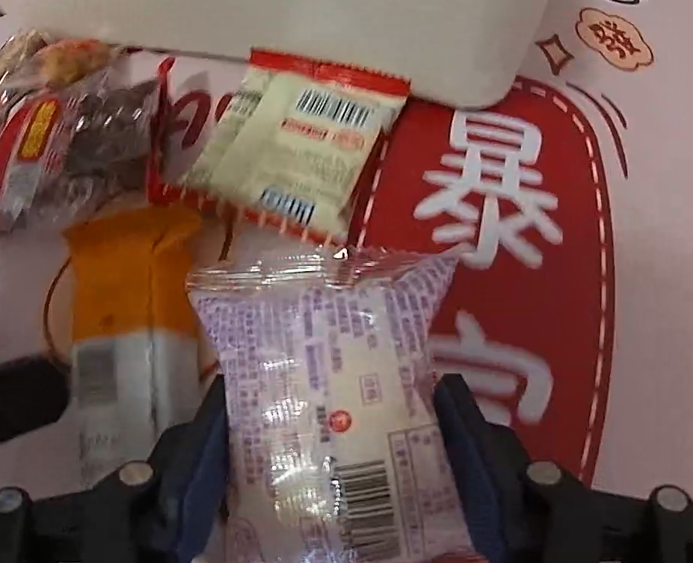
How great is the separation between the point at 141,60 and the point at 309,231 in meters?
0.144

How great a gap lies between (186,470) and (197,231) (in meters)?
0.084

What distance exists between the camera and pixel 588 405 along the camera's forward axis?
129 mm

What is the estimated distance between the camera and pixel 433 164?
0.536 ft

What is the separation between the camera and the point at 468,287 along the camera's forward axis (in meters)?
0.145

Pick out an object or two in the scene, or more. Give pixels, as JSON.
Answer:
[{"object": "clear purple-printed snack packet", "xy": [329, 410]}]

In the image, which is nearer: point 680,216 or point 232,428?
point 232,428

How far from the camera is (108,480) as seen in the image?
7.1cm

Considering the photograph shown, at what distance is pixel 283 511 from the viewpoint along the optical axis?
92mm

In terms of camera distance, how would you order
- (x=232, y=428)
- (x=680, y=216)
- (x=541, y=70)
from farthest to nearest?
(x=541, y=70)
(x=680, y=216)
(x=232, y=428)

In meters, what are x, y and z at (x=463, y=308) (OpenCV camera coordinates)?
(0.037, 0.009, 0.143)

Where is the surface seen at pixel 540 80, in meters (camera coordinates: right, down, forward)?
(0.089, -0.091, 0.181)

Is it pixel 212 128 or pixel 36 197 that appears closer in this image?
pixel 36 197

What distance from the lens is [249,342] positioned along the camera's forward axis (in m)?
0.109

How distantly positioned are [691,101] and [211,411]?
26.1cm

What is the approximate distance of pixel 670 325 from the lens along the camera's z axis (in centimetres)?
13.6

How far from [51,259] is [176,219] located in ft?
0.210

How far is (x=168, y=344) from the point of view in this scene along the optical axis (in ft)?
0.397
